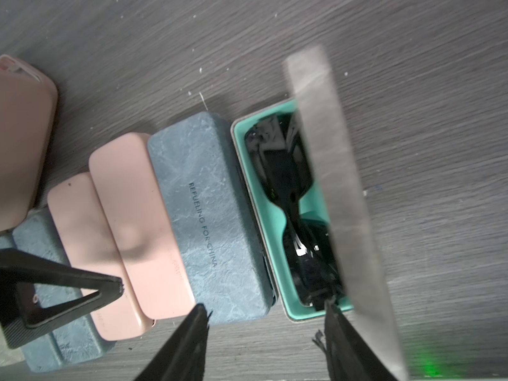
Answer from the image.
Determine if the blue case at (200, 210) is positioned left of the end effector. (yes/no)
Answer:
yes
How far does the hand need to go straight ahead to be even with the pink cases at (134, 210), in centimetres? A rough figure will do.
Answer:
It's 10 centimetres.
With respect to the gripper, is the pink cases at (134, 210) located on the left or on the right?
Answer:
Pretty sure it's left.
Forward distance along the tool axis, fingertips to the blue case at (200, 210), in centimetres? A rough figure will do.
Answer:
8 centimetres ahead.
